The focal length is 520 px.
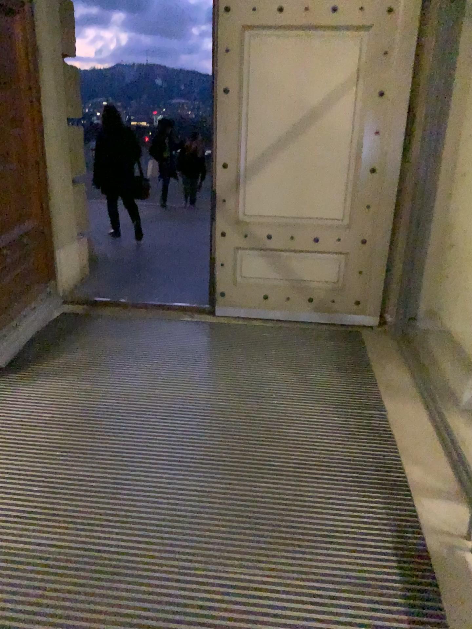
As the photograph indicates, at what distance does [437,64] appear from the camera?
358cm

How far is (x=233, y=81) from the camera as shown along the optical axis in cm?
386

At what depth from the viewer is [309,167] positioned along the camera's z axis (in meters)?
3.97

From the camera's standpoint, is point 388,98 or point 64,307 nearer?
point 388,98

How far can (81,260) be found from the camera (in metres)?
4.97

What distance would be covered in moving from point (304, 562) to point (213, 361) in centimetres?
181

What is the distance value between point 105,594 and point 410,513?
1276 millimetres

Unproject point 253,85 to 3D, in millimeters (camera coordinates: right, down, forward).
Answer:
(134, -1630, 3850)

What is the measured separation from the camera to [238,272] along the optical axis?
4320 millimetres

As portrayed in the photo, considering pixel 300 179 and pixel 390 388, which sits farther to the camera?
pixel 300 179

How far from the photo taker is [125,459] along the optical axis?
101 inches

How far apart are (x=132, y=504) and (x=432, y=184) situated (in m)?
3.02

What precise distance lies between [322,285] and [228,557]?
104 inches

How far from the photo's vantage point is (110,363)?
3555 mm

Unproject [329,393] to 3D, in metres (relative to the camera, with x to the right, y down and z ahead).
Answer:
(0.59, 0.53, 3.25)

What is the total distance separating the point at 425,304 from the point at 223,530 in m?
2.71

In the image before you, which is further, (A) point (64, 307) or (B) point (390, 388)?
(A) point (64, 307)

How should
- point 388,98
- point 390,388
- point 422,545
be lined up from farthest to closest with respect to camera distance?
point 388,98 → point 390,388 → point 422,545

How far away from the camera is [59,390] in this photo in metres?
3.18

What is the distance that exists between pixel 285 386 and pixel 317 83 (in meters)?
2.18

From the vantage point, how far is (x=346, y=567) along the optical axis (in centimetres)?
196

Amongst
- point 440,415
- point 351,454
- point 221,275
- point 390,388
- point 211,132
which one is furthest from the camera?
point 221,275

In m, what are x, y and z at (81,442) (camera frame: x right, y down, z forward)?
(-0.79, 0.69, 2.68)
